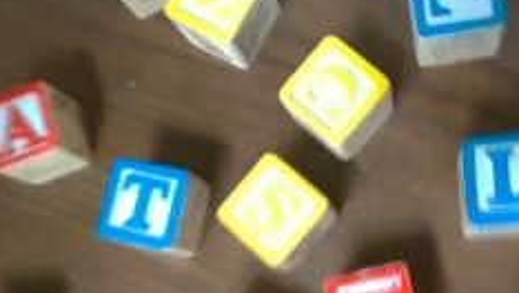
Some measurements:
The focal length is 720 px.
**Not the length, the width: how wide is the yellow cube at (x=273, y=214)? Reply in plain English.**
Side to side, the width of the yellow cube at (x=273, y=214) is about 0.033 meters.

